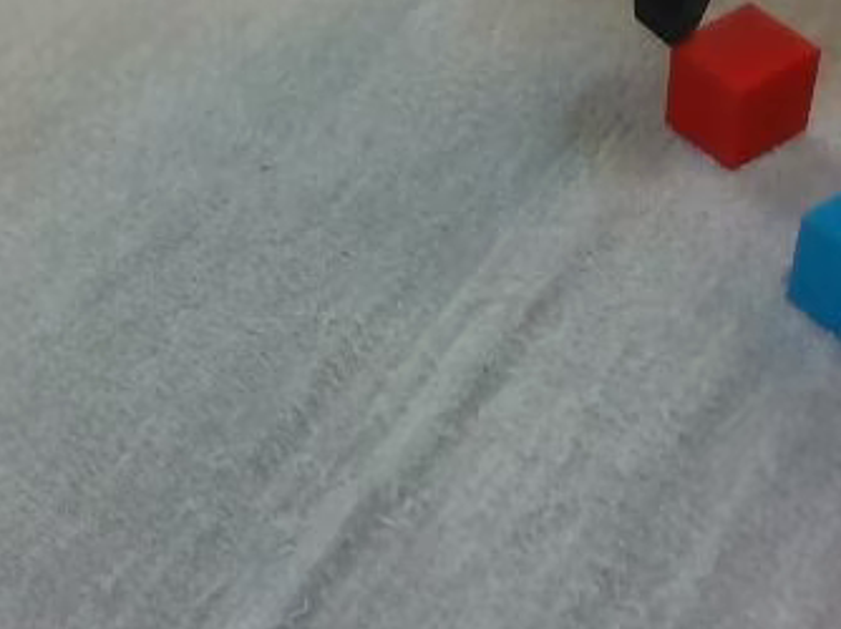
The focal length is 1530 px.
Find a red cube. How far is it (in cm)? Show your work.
Pixel: (741, 81)
Edges: (698, 147), (784, 23)
Size in the image = √((784 - 698)² + (147 - 23)²) = 151 px
Real size ≈ 5.4 cm
Depth = focal length × real size / size in the image = 1530 × 5.4 / 151 = 54.7 cm
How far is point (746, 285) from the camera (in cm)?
54.0
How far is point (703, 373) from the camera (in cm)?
51.5
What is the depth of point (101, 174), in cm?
60.3
